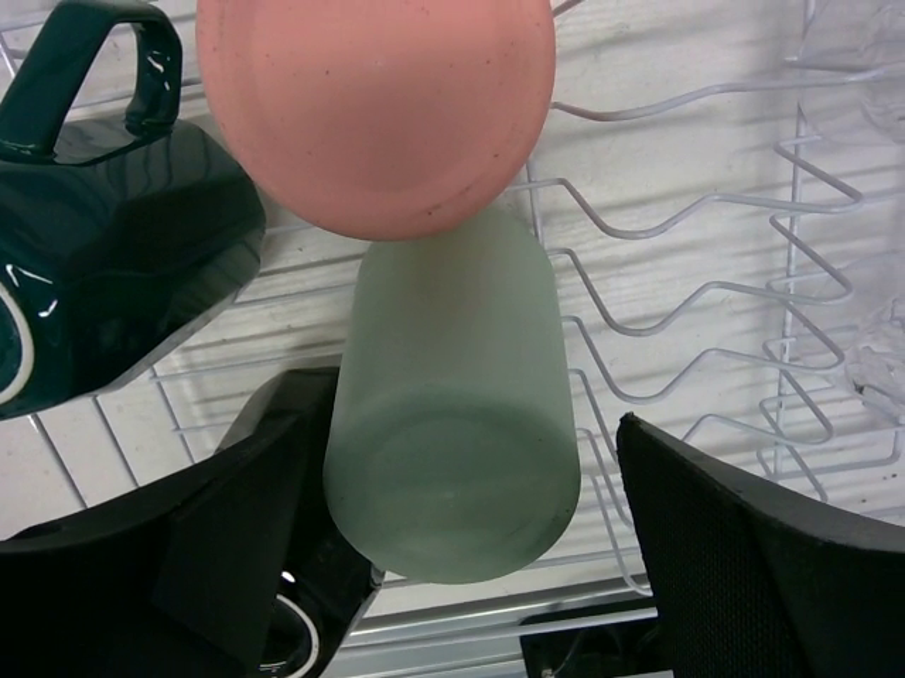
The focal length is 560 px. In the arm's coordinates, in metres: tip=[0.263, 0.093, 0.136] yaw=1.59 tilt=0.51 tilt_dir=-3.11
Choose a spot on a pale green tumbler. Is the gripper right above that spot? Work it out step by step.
Pale green tumbler: pixel (454, 476)
Where the gripper would land: (458, 414)
Error right in the picture ≈ -0.001 m
Error up in the picture ≈ 0.001 m
Picture right, in the arm's axes = (cos(yaw), sin(yaw)) = (cos(1.59), sin(1.59)) = (-0.019, 1.000)
Picture up, in the arm's axes = (-sin(yaw), cos(yaw)) = (-1.000, -0.019)
Move = error right × picture right + error up × picture up = -0.001 × (-0.019, 1.000) + 0.001 × (-1.000, -0.019) = (-0.001, -0.001) m
Goal = tip + move = (0.263, 0.093) + (-0.001, -0.001) = (0.262, 0.092) m
Length of the move = √((-0.001)² + (-0.001)²) = 0.001 m
Lined up (within 0.02 m)? 0.001 < 0.02, so yes
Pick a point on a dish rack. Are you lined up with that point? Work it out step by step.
Dish rack: pixel (693, 332)
Where the gripper would land: (458, 414)
Error right in the picture ≈ 0.117 m
Error up in the picture ≈ -0.023 m, ignoring height (the point only appears above the landing spot because of the viewpoint)
Picture right, in the arm's axes = (cos(yaw), sin(yaw)) = (cos(1.59), sin(1.59)) = (-0.019, 1.000)
Picture up, in the arm's axes = (-sin(yaw), cos(yaw)) = (-1.000, -0.019)
Move = error right × picture right + error up × picture up = 0.117 × (-0.019, 1.000) + (-0.023) × (-1.000, -0.019) = (0.021, 0.117) m
Goal = tip + move = (0.263, 0.093) + (0.021, 0.117) = (0.284, 0.210) m
Length of the move = √(0.021² + 0.117²) = 0.119 m
Lined up (within 0.02 m)? 0.119 ≥ 0.02, so no
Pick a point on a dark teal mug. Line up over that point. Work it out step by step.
Dark teal mug: pixel (133, 219)
Where the gripper would land: (458, 414)
Error right in the picture ≈ -0.091 m
Error up in the picture ≈ 0.049 m
Picture right, in the arm's axes = (cos(yaw), sin(yaw)) = (cos(1.59), sin(1.59)) = (-0.019, 1.000)
Picture up, in the arm's axes = (-sin(yaw), cos(yaw)) = (-1.000, -0.019)
Move = error right × picture right + error up × picture up = -0.091 × (-0.019, 1.000) + 0.049 × (-1.000, -0.019) = (-0.047, -0.092) m
Goal = tip + move = (0.263, 0.093) + (-0.047, -0.092) = (0.216, 0.001) m
Length of the move = √((-0.047)² + (-0.092)²) = 0.103 m
Lined up to begin with (within 0.02 m)? 0.103 ≥ 0.02, so no
